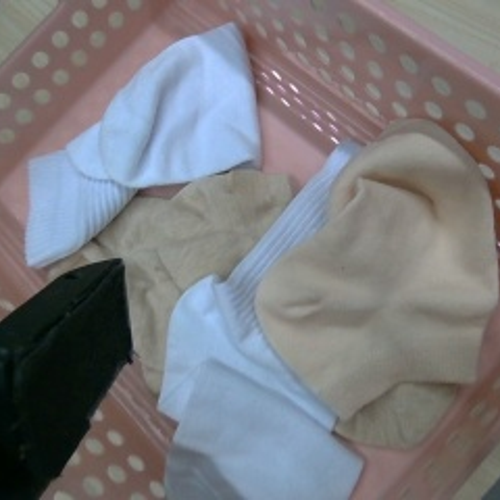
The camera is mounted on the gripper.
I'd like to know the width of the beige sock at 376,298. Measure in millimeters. 107 mm
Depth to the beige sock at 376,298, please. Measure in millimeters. 189 mm
